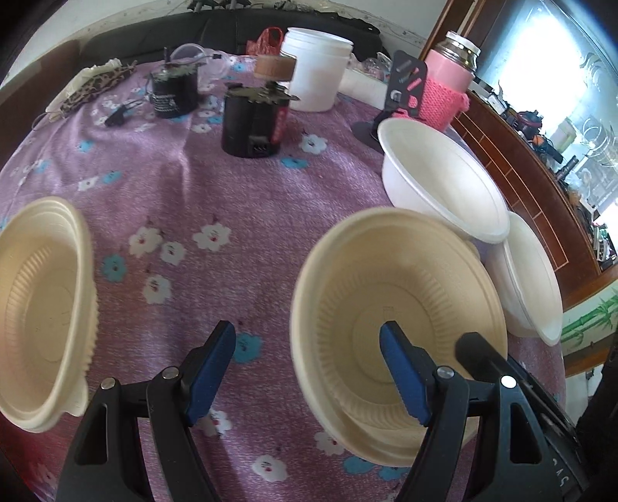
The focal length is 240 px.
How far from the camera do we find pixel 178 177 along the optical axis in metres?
0.159

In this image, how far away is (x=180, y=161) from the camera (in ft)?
0.543

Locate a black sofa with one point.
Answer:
[192,34]

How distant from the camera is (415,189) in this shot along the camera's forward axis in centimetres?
13.9

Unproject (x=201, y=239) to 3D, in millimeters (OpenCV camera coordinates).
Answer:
(-70, -14, 145)

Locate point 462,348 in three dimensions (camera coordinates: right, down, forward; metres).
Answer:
(0.081, 0.046, 0.100)

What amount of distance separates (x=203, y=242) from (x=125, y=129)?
0.201m

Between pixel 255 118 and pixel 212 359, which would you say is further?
pixel 255 118

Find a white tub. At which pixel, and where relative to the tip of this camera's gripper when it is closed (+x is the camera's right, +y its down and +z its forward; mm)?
[315, 73], offset (8, -248, 78)

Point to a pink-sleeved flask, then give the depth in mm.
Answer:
(448, 89), 199 mm

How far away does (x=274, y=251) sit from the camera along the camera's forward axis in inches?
6.10

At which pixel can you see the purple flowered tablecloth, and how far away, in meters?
(216, 201), 0.161 meters

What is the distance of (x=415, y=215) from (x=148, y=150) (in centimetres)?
23.5

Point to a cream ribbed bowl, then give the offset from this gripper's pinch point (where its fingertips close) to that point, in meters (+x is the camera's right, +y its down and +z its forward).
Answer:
(390,309), offset (0.056, -0.002, 0.020)

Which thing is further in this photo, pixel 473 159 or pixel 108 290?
pixel 473 159

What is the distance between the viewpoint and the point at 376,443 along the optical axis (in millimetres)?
71

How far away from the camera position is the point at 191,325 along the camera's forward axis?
119 millimetres

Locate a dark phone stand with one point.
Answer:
(406, 80)

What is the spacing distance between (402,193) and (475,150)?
0.973 meters

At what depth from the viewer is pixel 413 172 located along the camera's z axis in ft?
0.716

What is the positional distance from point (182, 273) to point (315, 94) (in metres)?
0.248

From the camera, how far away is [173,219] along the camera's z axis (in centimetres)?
14.4

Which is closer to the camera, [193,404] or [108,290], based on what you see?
[193,404]
